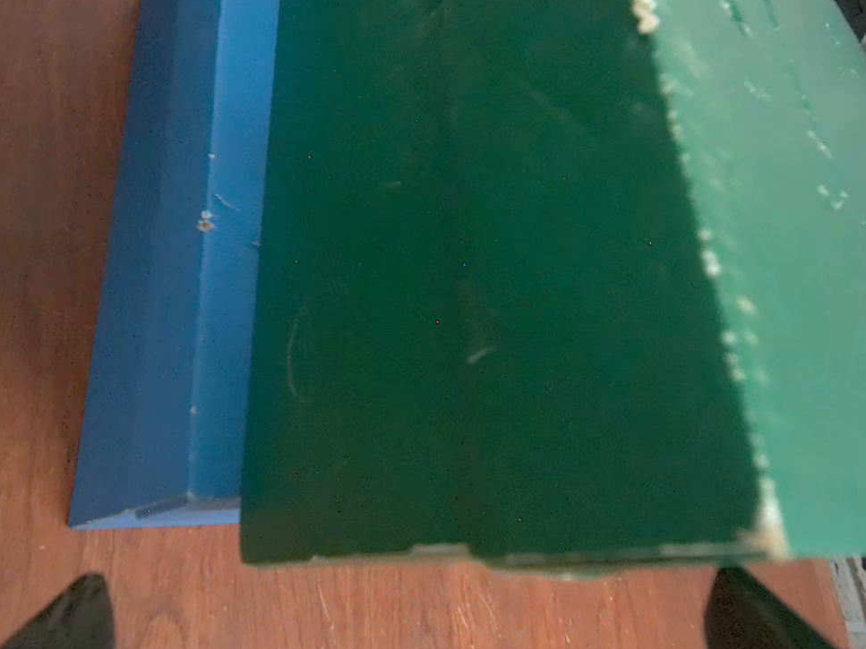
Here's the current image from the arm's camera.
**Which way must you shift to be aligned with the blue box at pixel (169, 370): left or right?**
Left.

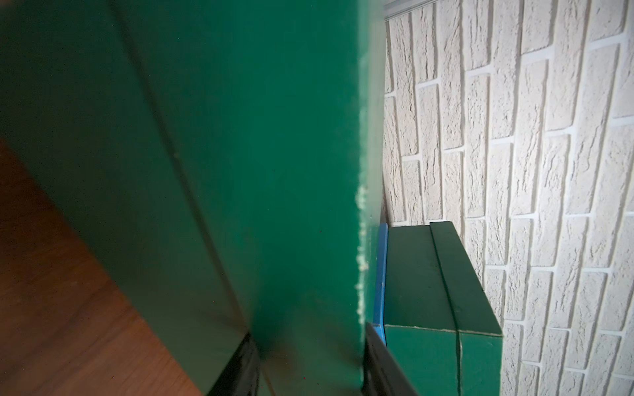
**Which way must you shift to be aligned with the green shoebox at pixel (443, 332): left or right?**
Right.

